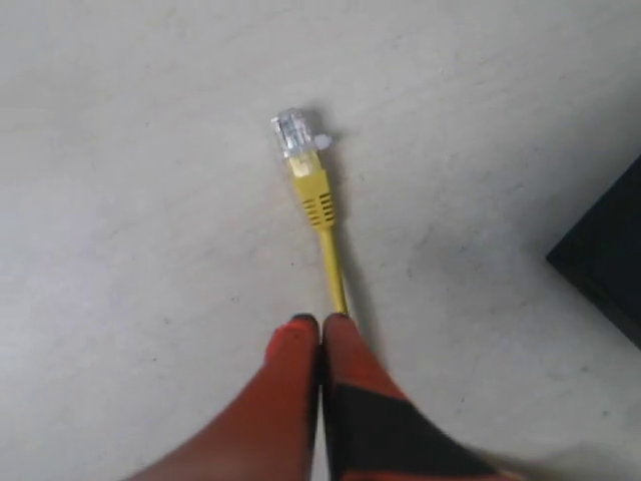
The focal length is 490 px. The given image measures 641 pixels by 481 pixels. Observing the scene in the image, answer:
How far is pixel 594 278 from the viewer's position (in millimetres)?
166

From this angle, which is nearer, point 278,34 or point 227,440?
point 227,440

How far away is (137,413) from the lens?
0.560ft

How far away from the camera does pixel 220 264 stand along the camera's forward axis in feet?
0.55

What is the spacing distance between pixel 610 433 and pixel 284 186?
0.15 meters

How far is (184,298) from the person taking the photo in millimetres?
169

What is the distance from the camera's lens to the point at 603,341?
17.7 centimetres

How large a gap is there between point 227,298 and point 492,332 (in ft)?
0.31

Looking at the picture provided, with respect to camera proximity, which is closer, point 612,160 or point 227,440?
point 227,440

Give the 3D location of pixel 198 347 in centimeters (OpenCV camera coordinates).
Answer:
(-4.1, 4.4, 17.0)

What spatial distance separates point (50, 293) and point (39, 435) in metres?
0.05

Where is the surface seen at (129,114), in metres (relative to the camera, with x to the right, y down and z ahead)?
(-0.062, -0.034, 0.164)

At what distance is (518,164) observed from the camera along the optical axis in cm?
17.1

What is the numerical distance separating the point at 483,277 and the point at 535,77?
70mm

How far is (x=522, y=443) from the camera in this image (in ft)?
0.58

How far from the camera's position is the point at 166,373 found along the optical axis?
0.17 meters
